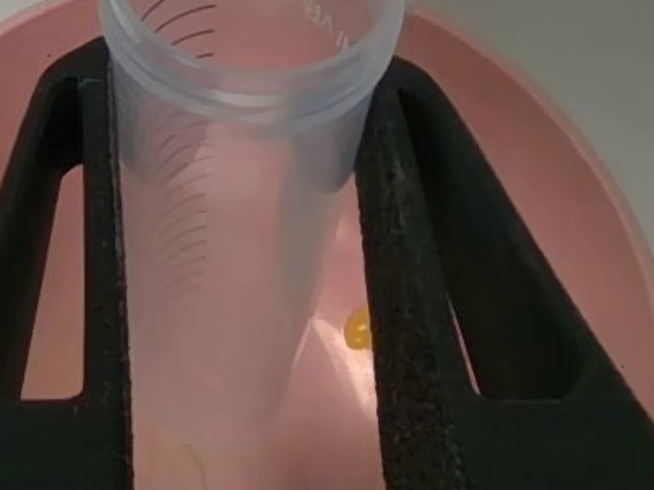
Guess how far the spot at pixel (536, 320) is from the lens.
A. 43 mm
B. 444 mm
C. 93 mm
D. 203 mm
C. 93 mm
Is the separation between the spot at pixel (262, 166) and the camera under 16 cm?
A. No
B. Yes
B. Yes
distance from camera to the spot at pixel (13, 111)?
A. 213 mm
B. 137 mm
A. 213 mm
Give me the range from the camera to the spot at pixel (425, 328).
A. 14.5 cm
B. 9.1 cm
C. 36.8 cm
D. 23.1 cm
B. 9.1 cm
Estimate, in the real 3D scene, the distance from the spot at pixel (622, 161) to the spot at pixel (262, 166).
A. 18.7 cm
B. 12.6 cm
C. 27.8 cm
A. 18.7 cm
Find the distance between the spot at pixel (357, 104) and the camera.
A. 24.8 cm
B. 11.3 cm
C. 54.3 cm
B. 11.3 cm
